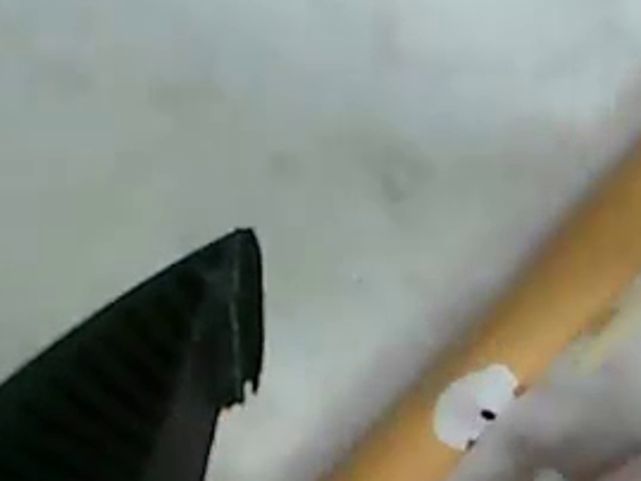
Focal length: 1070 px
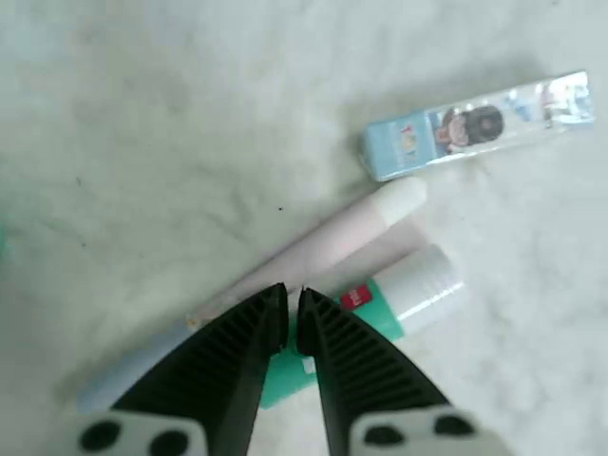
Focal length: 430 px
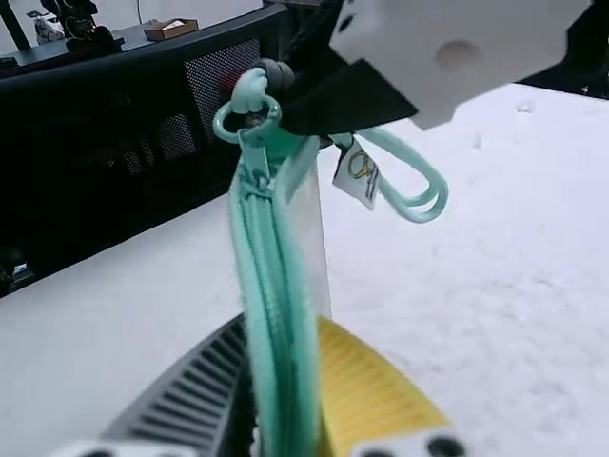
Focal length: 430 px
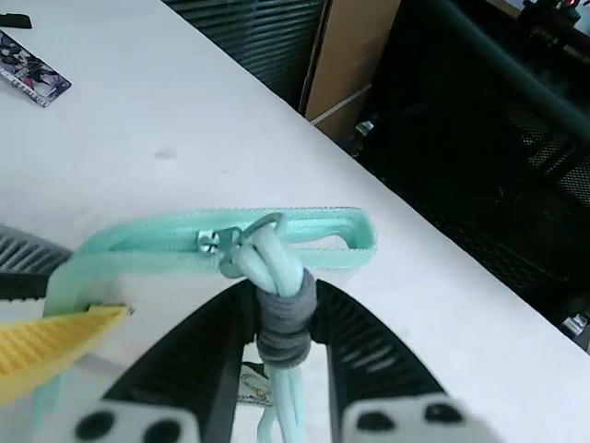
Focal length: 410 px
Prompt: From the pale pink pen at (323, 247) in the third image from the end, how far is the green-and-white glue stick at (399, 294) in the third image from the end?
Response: Approximately 29 millimeters.

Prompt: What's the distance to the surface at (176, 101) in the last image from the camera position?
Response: Close to 518 millimeters.

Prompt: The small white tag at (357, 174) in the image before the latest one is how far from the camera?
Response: 209 millimeters from the camera.

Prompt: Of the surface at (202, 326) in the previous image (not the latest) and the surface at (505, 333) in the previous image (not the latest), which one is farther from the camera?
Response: The surface at (202, 326) in the previous image (not the latest) sits farther back.

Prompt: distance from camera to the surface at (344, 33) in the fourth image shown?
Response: 1184 millimeters from the camera.

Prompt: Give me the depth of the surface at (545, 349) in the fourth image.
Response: It's roughly 461 millimeters from the lens.

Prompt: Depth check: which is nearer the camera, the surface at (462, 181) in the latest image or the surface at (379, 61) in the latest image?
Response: The surface at (462, 181) in the latest image is nearer the lens.

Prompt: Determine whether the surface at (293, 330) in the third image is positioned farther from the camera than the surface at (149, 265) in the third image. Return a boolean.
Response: false

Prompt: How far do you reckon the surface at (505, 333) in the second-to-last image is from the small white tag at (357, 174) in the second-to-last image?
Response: It's about 196 millimeters.

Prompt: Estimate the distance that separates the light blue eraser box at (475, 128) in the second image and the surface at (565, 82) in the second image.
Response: 28 millimeters

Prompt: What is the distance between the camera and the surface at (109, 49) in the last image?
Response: Maybe 537 millimeters.

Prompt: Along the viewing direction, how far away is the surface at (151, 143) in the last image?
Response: I'd say 463 millimeters.

